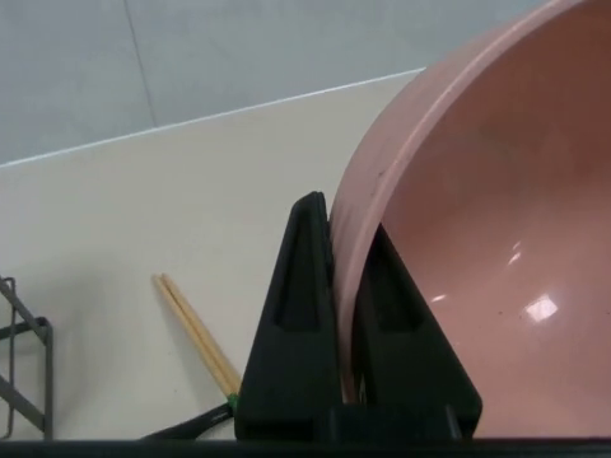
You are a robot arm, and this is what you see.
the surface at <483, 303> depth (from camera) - 15.7 centimeters
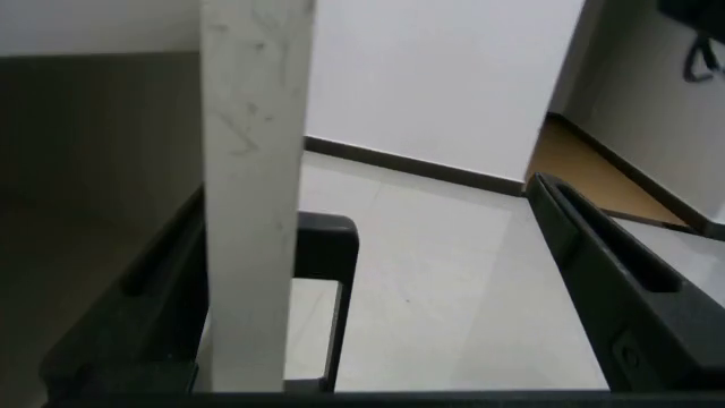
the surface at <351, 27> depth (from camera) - 166.9 centimeters
